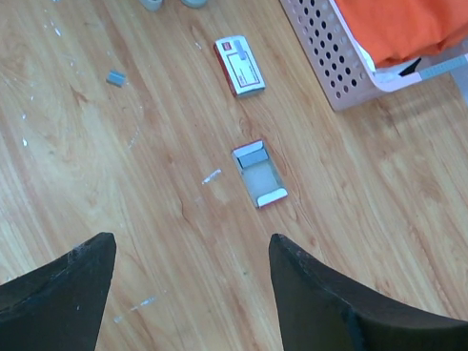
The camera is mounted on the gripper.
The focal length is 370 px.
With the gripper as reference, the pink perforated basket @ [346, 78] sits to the right.
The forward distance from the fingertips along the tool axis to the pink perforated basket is 0.290 m.
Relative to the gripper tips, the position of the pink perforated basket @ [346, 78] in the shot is higher.
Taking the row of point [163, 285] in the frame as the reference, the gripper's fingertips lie above it.
